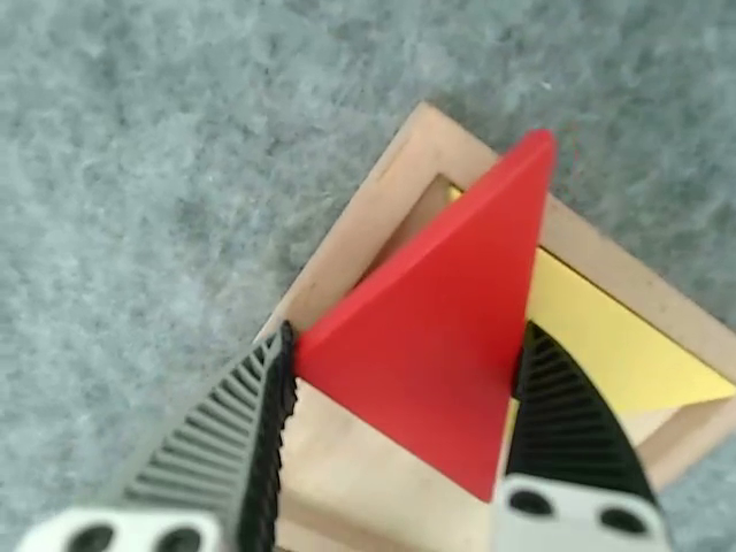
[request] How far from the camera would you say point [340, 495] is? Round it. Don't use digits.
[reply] six inches
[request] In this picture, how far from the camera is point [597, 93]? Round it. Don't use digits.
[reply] four inches
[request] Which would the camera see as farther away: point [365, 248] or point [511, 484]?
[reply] point [365, 248]
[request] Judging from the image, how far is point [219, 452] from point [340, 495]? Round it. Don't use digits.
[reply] three inches
